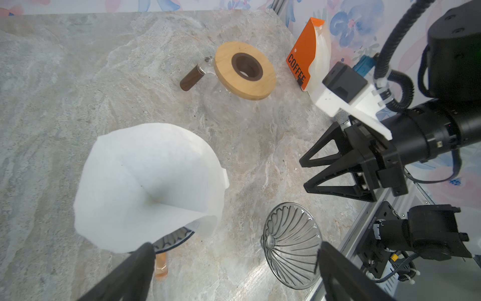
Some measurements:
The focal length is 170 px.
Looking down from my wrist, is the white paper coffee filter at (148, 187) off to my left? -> yep
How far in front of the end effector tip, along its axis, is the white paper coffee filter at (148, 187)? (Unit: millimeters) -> 91mm
